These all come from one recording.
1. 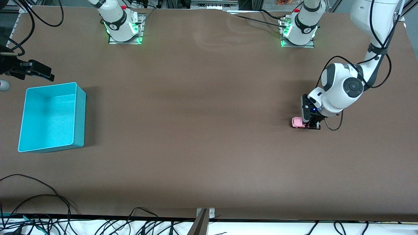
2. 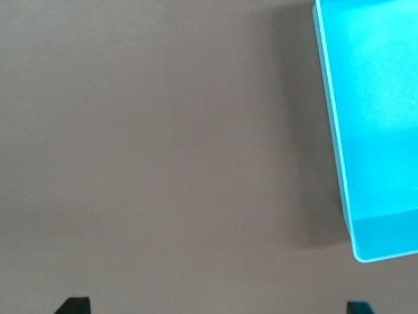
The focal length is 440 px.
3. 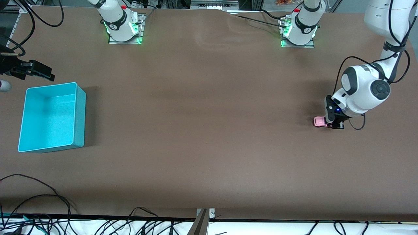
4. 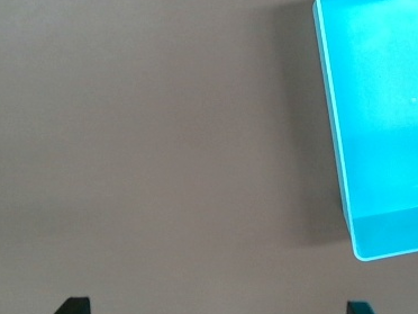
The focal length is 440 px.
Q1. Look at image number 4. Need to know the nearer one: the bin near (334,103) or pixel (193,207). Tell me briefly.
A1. Should be the bin near (334,103).

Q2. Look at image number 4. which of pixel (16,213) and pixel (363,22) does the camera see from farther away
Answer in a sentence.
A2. I think pixel (16,213).

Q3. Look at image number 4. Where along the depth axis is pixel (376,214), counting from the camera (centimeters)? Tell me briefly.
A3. Roughly 59 cm.

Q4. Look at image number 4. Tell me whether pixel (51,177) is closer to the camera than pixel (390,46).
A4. nope

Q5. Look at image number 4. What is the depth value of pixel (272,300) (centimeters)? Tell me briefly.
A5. Around 64 cm.

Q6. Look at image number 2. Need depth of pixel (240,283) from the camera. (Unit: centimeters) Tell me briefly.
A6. About 64 cm from the camera.

